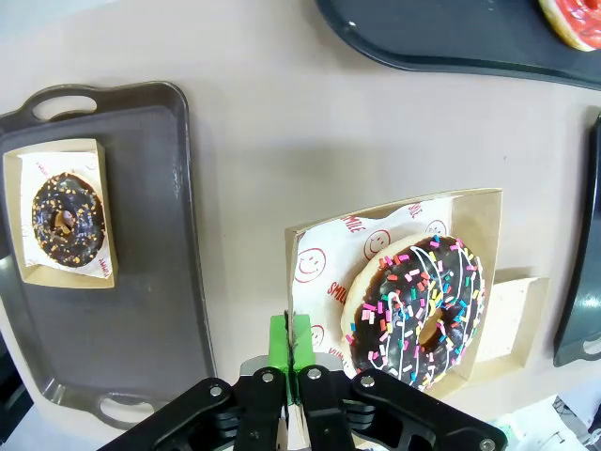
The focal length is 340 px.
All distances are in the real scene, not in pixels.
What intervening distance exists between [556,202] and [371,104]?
27.5 cm

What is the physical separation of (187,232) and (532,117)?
405 mm

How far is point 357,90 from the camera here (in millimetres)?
301

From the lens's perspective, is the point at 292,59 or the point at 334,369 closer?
the point at 334,369

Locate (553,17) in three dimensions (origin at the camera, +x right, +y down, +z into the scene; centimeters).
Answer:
(30.2, -25.3, 26.2)

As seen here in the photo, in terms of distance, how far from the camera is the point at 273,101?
300mm

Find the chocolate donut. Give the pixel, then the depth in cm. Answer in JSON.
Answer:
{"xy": [65, 217], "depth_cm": 27.4}

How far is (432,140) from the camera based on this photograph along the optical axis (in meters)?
0.318

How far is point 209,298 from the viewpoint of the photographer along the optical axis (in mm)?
347

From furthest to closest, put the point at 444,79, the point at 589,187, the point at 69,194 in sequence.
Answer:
the point at 589,187
the point at 444,79
the point at 69,194

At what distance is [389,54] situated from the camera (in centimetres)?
29.0

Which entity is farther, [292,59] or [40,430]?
[40,430]

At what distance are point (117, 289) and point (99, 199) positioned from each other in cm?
11.0

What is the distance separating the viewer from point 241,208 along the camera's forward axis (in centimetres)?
32.4

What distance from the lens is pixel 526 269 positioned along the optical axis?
0.366 meters

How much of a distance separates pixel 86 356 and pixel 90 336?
37 millimetres

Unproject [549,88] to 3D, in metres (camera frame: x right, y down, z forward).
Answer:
(0.303, -0.171, 0.308)

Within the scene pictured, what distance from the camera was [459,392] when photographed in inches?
16.19
